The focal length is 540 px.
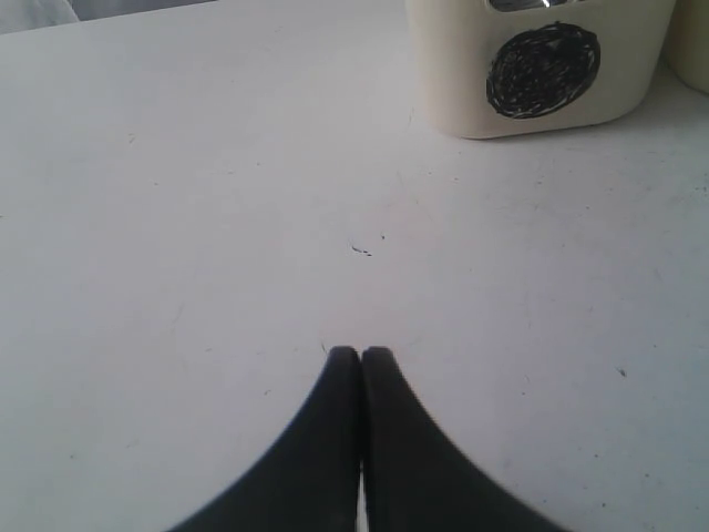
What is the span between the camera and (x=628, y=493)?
0.678 ft

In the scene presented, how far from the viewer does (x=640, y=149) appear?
1.137 ft

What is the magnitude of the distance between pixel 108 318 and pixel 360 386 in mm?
257

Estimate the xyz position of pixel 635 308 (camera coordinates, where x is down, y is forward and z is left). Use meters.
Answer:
(0.032, 0.265, -0.136)

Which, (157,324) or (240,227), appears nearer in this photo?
(157,324)

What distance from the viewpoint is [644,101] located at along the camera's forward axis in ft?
1.24

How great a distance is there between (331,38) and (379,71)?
0.09 meters

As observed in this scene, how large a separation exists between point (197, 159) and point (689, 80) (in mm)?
354

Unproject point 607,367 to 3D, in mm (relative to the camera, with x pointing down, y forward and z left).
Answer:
(56, 245, -113)

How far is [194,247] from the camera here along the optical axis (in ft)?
1.13

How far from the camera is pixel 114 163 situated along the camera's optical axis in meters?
0.43

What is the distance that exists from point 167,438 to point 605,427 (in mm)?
190

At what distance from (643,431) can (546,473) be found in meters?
0.04

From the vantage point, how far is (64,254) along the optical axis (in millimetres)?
359

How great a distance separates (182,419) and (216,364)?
0.03m

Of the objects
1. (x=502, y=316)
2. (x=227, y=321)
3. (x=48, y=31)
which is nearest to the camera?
(x=502, y=316)

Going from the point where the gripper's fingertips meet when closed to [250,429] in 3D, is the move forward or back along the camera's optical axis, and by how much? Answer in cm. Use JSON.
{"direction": "forward", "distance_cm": 12.9}

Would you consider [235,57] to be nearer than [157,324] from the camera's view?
No

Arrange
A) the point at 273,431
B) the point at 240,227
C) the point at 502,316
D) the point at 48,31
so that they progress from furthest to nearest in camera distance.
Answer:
1. the point at 48,31
2. the point at 240,227
3. the point at 502,316
4. the point at 273,431

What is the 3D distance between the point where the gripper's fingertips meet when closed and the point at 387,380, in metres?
0.02

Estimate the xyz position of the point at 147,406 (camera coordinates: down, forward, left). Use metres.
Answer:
(0.080, 0.266, 0.099)

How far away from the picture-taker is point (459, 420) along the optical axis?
23.7 centimetres

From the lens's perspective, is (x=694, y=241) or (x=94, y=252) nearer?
(x=694, y=241)

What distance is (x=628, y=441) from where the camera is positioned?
0.723 ft

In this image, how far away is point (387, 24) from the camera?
534mm

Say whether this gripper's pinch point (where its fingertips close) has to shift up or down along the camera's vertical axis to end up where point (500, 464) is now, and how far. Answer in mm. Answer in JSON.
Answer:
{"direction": "down", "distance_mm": 58}

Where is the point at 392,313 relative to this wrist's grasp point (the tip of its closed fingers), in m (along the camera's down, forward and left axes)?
(0.005, 0.164, -0.019)
